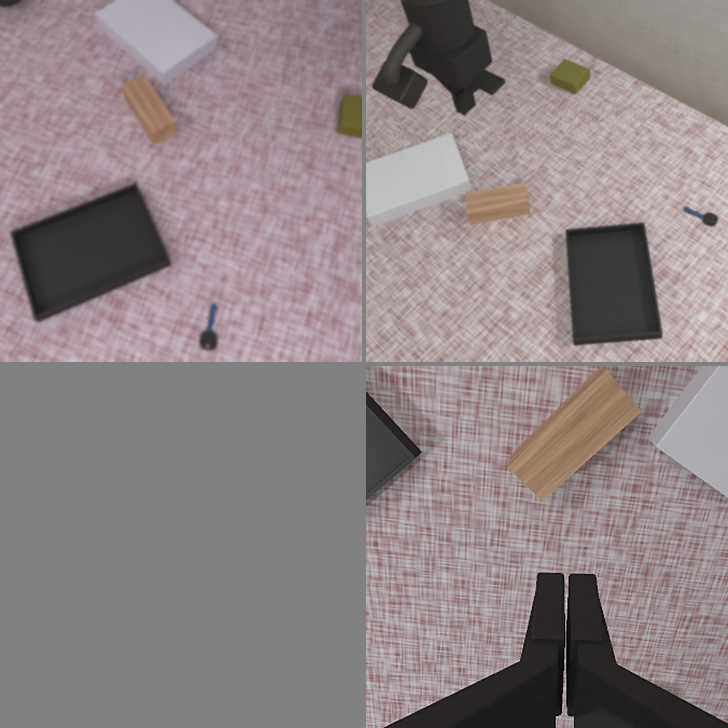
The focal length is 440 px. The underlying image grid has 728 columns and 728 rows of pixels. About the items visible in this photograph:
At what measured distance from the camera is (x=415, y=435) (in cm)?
31.2

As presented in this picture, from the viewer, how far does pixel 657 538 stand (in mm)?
349

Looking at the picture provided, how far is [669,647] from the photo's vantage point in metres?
0.400

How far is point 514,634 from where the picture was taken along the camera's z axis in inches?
15.50

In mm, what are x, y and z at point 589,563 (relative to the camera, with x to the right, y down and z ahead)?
(35, 14, 360)

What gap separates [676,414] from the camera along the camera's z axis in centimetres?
28.5

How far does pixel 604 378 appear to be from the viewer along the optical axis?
0.266 metres

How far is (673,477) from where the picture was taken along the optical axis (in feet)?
1.069

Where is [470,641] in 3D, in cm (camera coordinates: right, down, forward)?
(-6.9, 8.5, 39.7)

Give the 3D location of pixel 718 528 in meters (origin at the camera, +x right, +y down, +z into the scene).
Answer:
(0.135, -0.015, 0.345)

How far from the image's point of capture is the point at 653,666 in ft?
1.347

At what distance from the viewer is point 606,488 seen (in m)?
0.330
